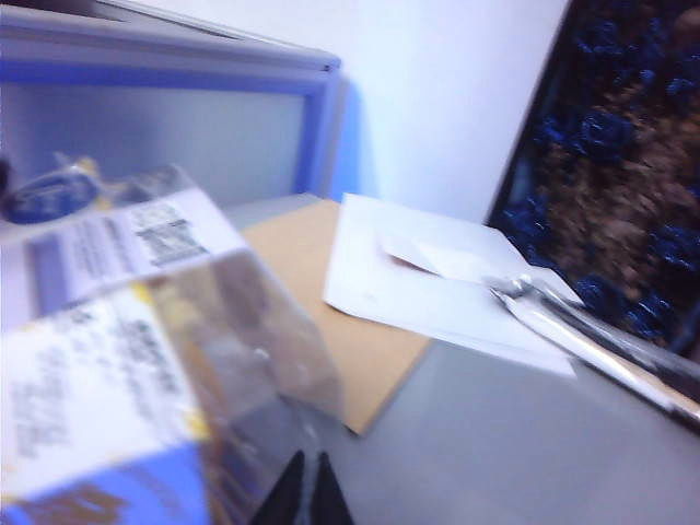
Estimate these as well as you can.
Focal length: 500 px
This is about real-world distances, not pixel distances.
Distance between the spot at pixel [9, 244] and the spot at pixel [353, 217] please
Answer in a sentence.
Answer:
It comes to 279 mm.
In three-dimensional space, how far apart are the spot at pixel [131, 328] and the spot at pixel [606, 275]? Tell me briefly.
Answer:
Looks like 442 mm.
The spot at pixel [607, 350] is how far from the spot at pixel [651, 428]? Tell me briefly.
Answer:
Approximately 53 mm.
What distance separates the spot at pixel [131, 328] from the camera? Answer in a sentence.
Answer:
The spot at pixel [131, 328] sits about 112 mm away.
